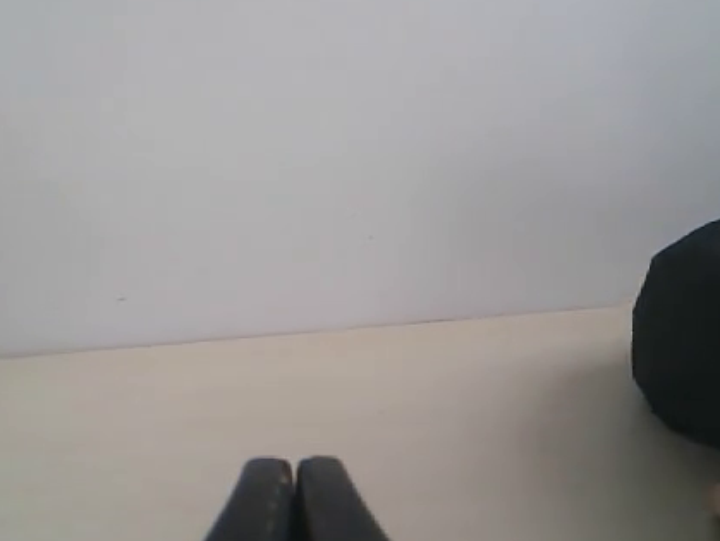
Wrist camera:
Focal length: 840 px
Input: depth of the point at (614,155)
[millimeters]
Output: Roughly 709 millimeters.
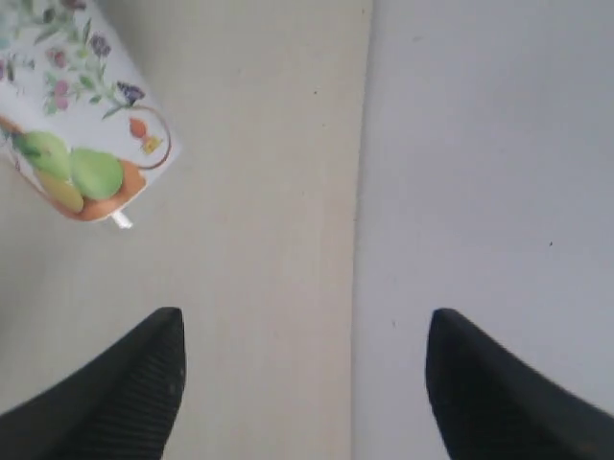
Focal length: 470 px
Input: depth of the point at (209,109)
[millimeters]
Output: Roughly 304 millimeters.
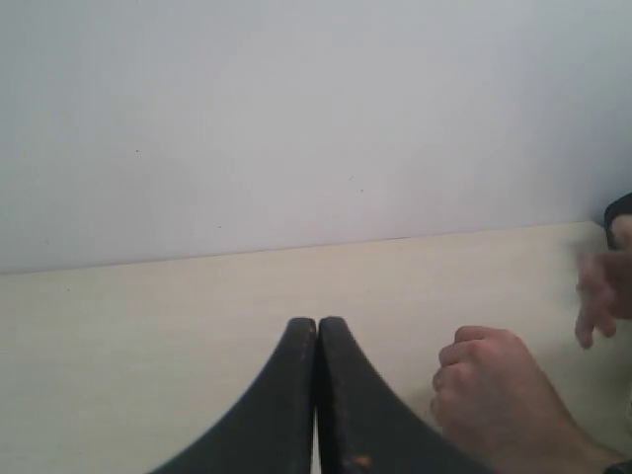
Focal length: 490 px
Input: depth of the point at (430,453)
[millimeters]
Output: Roughly 65 millimeters.
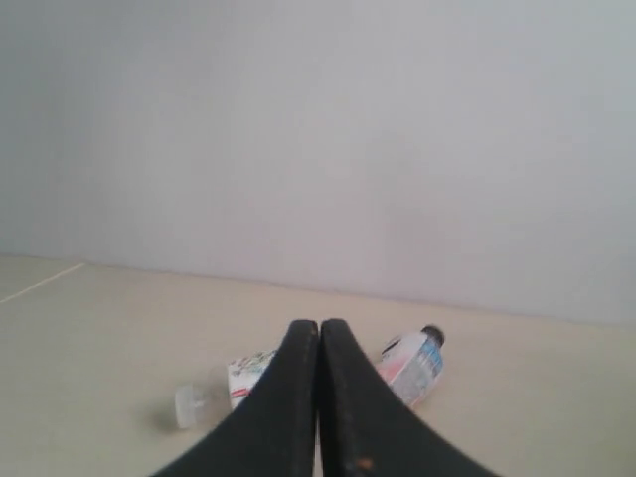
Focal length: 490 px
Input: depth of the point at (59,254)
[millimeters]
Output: Roughly 1096 millimeters.
